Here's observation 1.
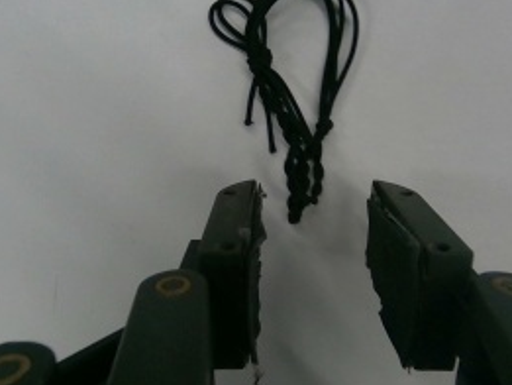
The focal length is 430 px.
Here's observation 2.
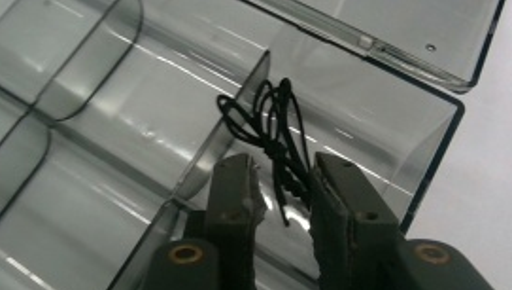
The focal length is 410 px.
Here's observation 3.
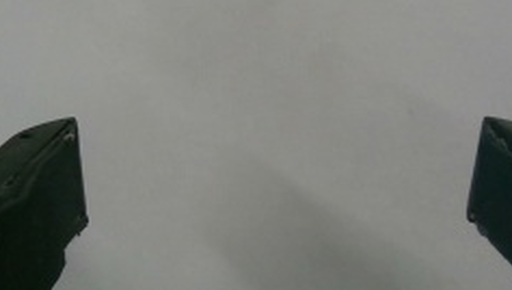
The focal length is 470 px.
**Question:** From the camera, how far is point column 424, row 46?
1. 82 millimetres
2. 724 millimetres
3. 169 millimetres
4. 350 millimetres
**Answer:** 3. 169 millimetres

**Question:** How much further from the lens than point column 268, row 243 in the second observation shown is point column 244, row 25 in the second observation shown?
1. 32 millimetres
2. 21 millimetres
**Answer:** 1. 32 millimetres

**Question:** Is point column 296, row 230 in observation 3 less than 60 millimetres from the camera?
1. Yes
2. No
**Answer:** 2. No

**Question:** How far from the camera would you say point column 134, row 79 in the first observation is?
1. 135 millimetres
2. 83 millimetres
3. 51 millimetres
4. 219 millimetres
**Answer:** 1. 135 millimetres

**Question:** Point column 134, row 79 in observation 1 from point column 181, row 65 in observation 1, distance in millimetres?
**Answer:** 16 millimetres.

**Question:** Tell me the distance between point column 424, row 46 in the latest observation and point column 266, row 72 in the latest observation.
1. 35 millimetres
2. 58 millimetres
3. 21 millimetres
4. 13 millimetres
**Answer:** 2. 58 millimetres

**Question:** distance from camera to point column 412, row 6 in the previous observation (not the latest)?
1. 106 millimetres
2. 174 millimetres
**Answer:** 2. 174 millimetres

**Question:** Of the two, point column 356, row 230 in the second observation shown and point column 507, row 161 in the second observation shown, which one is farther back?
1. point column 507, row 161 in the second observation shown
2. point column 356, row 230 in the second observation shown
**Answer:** 1. point column 507, row 161 in the second observation shown

